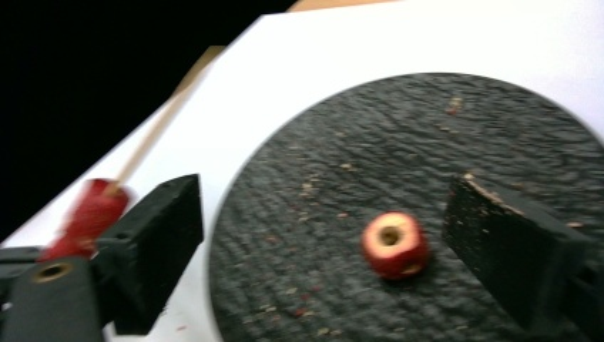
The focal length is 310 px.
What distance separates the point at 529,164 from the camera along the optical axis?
0.146m

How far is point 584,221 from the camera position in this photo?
12.0cm

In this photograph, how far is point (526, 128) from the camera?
6.07 inches

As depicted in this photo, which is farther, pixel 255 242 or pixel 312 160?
pixel 312 160

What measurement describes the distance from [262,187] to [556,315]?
180mm

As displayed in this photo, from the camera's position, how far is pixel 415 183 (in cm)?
17.5

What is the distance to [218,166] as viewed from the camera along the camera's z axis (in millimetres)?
302

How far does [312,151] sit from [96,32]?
0.940 meters

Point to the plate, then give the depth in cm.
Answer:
(398, 134), 20.2 cm

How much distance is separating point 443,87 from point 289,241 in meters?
0.138

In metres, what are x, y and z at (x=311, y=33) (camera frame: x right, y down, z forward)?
(0.013, -0.180, 0.406)

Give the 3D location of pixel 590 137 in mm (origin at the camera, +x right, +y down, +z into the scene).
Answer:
(126, -14, 134)

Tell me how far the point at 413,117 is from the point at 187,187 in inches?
6.33

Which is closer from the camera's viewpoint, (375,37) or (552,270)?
(552,270)

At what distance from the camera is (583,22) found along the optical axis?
206mm

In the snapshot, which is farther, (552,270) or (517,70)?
(517,70)

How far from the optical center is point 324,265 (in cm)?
17.0

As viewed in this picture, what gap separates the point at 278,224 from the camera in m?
0.202
